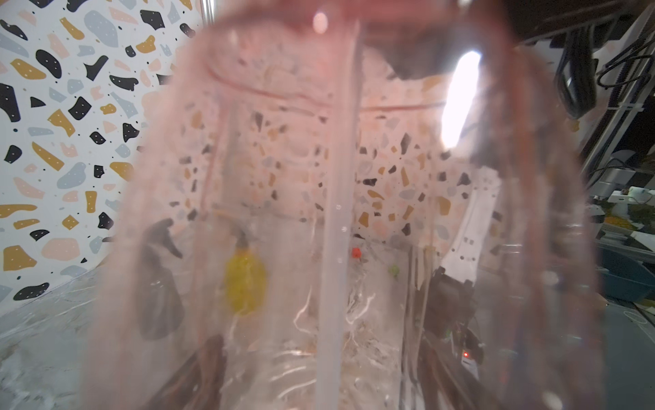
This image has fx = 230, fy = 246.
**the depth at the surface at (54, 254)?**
Looks like 48.4 centimeters.

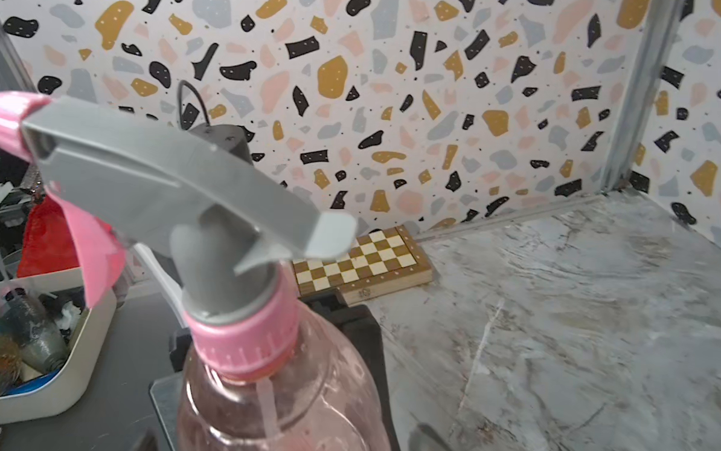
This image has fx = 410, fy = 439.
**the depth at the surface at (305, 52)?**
Looks like 65.2 centimeters.

